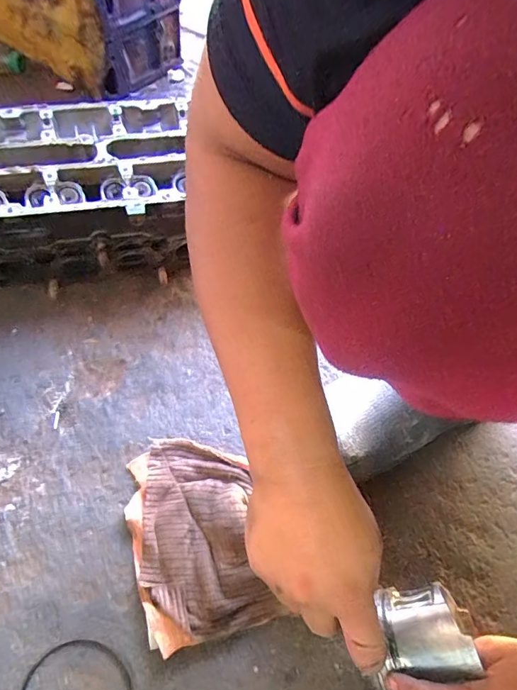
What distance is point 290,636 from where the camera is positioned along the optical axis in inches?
15.21

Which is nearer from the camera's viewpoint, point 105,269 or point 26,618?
point 26,618

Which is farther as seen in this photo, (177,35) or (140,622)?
(177,35)

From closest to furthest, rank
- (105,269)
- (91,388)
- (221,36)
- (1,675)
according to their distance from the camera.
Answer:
(221,36) < (1,675) < (91,388) < (105,269)

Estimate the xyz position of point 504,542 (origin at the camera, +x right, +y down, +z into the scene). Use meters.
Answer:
(0.258, 0.210, 0.467)

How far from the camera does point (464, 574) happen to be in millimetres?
441

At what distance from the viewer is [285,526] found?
28.1 cm

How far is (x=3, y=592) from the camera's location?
37.6 centimetres

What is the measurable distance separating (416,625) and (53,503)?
35.1cm

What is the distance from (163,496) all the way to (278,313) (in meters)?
0.248

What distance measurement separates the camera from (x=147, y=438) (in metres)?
0.480

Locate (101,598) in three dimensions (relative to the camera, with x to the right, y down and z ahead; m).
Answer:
(-0.148, 0.240, 0.385)

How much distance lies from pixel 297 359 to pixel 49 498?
313mm

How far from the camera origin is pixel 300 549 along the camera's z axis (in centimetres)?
27.4

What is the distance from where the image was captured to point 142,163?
21.99 inches

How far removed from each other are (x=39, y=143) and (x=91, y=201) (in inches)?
5.18

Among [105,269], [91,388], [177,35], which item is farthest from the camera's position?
[177,35]

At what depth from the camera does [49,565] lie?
0.395m

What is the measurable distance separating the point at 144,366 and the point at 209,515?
204 mm

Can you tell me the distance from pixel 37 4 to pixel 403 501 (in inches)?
36.35

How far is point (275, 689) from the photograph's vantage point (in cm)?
36.2

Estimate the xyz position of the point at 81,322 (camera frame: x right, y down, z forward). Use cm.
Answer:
(-22.8, -2.5, 56.1)

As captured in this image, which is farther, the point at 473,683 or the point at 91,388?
the point at 91,388
